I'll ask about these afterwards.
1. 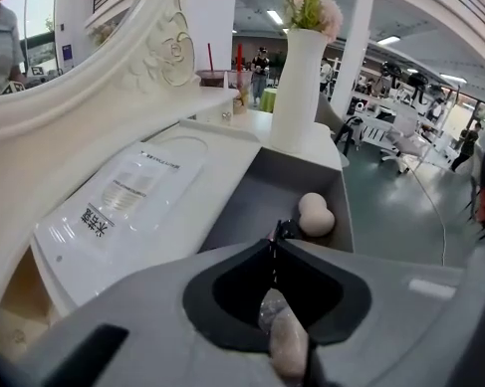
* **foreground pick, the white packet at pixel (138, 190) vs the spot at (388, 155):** The white packet at pixel (138, 190).
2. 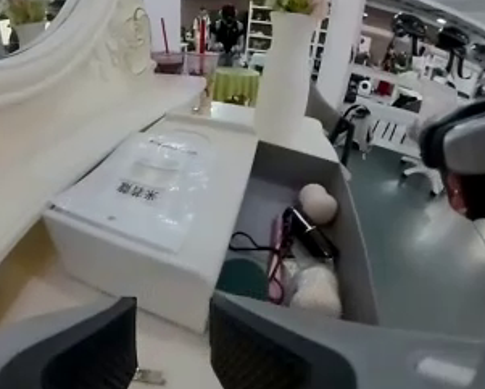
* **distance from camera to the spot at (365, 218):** 168.3 centimetres.
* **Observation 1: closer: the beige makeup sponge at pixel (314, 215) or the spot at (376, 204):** The beige makeup sponge at pixel (314, 215).
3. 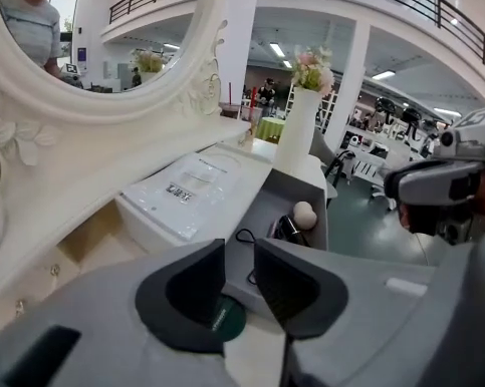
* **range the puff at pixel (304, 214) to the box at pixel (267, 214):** 6.9 centimetres.
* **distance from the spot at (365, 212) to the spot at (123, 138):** 228.8 centimetres.
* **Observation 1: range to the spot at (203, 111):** 26.4 centimetres.
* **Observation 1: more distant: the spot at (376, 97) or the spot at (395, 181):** The spot at (376, 97).
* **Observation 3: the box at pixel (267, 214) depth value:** 29.2 centimetres.
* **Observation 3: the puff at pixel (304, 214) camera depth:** 26.1 centimetres.
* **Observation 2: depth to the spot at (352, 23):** 200.5 centimetres.
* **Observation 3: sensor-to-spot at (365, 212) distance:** 162.8 centimetres.
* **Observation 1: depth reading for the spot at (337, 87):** 160.4 centimetres.
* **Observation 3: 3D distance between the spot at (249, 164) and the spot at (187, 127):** 22.2 centimetres.
